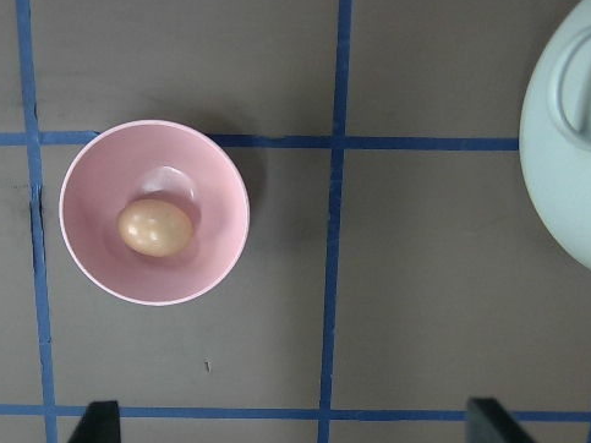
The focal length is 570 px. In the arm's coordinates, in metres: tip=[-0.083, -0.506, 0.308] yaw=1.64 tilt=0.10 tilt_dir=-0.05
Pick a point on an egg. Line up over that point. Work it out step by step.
Egg: at (153, 227)
Spot straight below the gripper: (265, 207)
Error right in the picture ≈ -0.085 m
Error up in the picture ≈ -0.007 m
Picture right, in the arm's axes = (cos(yaw), sin(yaw)) = (cos(1.64), sin(1.64)) = (-0.069, 0.998)
Picture up, in the arm's axes = (-sin(yaw), cos(yaw)) = (-0.998, -0.069)
Move = error right * picture right + error up * picture up = -0.085 * (-0.069, 0.998) + (-0.007) * (-0.998, -0.069) = (0.013, -0.084) m
New position = tip + move = (-0.083, -0.506) + (0.013, -0.084) = (-0.070, -0.590) m
Length of the move = sqrt(0.013^2 + (-0.084)^2) = 0.085 m
Lined up already (within 0.02 m)? 0.085 >= 0.02, so no
